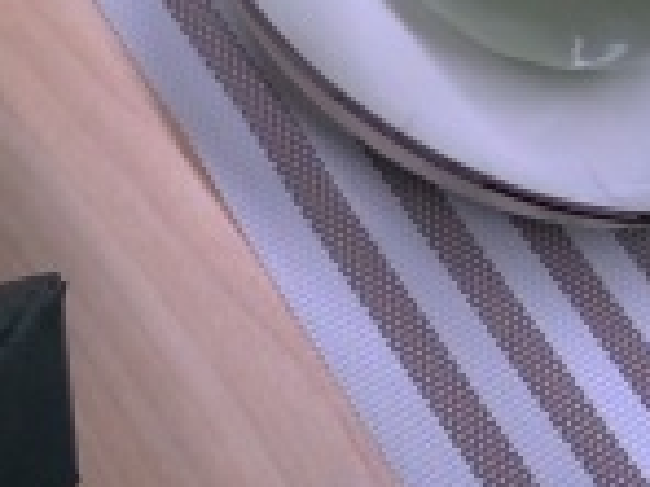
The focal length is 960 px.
What distance is the mat at pixel column 546, row 392 from the camera at? (in mm) Number only. If something is missing from the image, reply "N/A". -> 209
If I'm looking through this camera, how far away is the spot at pixel column 511, row 32? (in mm) Number only. -> 210
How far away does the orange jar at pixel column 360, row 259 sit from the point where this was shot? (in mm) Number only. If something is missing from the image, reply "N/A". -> N/A
